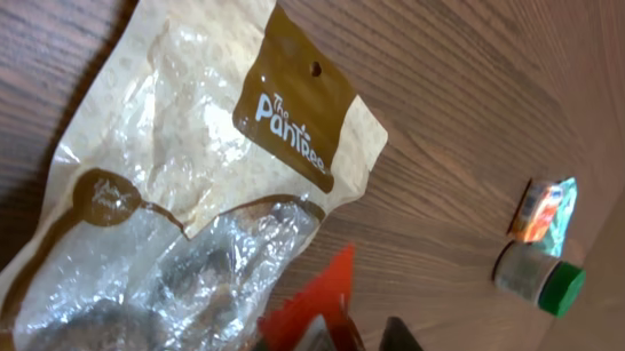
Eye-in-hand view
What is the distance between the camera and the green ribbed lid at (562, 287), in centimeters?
Depth: 42.0 cm.
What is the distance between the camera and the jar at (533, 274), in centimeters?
Depth: 44.3 cm.
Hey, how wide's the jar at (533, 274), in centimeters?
Roughly 5.9 cm.
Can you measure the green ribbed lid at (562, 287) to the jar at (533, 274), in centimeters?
roughly 3.2 cm
